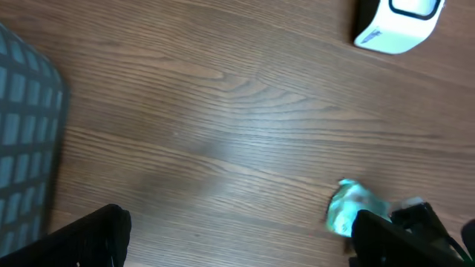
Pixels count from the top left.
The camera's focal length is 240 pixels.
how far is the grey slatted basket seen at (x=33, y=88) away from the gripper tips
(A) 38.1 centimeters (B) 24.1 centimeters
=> (B)
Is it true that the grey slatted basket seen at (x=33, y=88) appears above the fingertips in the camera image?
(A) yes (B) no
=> (A)
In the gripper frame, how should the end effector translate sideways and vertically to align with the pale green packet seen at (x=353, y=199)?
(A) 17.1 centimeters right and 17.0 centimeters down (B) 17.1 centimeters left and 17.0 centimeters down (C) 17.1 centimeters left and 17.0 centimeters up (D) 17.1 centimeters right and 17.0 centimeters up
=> (A)
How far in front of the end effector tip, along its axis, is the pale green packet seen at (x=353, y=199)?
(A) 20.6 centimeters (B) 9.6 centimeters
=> (A)
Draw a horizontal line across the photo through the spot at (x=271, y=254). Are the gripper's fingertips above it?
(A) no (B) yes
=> (B)
